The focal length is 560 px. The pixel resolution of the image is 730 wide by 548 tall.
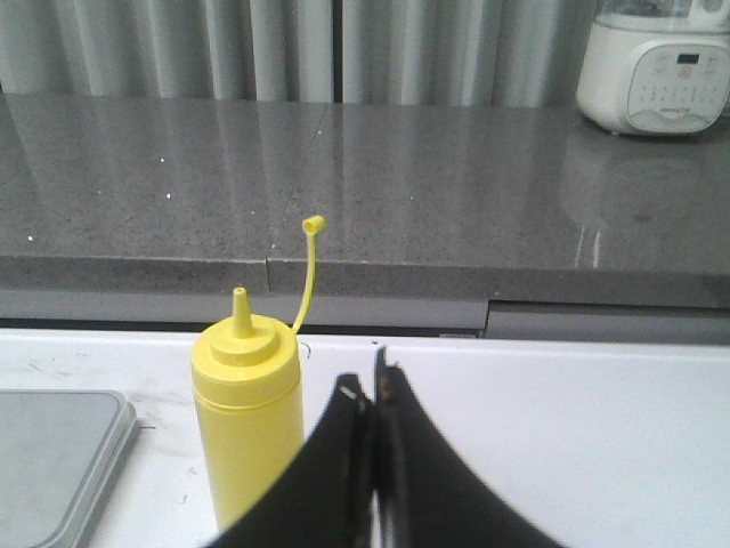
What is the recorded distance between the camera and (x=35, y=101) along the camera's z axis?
1.04 meters

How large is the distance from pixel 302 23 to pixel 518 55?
40.5 centimetres

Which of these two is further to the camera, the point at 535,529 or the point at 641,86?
the point at 641,86

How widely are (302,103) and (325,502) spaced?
1.06 metres

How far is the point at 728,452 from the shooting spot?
0.47 meters

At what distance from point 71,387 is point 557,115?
2.855 feet

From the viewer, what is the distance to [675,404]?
518 millimetres

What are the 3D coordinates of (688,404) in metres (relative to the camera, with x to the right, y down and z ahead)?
(0.299, 0.131, 0.519)

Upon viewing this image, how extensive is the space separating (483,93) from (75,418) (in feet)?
2.99

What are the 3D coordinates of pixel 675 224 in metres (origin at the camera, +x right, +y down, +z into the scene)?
(0.350, -0.041, 0.632)

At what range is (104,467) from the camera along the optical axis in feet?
1.38

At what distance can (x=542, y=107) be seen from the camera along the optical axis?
41.47 inches

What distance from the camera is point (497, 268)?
0.54 metres

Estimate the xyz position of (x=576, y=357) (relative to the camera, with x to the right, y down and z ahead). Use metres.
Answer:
(0.218, 0.098, 0.573)

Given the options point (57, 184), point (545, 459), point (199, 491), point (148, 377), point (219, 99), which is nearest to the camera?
point (199, 491)

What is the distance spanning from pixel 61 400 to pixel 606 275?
0.50m

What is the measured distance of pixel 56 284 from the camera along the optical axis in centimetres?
57.3

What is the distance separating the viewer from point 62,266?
562 mm

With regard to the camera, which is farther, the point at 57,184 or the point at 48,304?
the point at 57,184

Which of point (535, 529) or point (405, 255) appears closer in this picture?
point (535, 529)

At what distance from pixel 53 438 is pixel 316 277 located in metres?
0.26

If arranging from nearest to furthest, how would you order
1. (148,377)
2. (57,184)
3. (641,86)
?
(148,377) → (57,184) → (641,86)

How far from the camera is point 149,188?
0.70 meters
